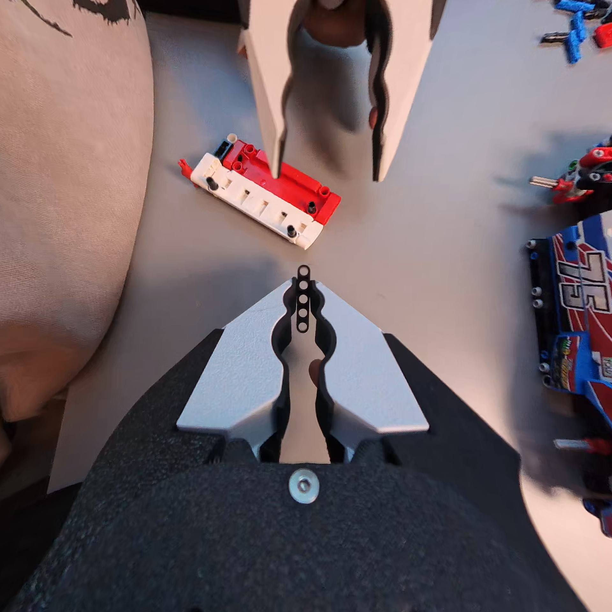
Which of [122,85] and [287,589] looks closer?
[287,589]

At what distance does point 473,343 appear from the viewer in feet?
0.55

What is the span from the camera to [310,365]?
0.555 feet

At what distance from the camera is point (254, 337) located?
92 mm

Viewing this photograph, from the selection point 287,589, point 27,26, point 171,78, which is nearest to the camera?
point 287,589

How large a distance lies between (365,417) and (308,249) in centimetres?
13.7

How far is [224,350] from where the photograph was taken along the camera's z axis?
86mm

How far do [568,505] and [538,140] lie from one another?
0.788 ft

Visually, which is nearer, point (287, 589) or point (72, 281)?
point (287, 589)

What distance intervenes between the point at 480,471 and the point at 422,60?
17.6cm

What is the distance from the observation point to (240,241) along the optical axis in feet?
0.61

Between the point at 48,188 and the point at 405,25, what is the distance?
0.687 feet

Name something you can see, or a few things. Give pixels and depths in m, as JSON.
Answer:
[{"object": "grey table", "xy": [430, 165], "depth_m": 0.188}]

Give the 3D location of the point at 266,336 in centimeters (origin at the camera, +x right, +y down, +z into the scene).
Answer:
(-1.4, 1.1, 9.2)

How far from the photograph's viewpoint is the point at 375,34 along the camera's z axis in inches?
5.60

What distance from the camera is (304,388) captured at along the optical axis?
6.66 inches

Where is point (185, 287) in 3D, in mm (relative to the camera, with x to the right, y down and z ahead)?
(-86, -14, 184)

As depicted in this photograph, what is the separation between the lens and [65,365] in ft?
0.56
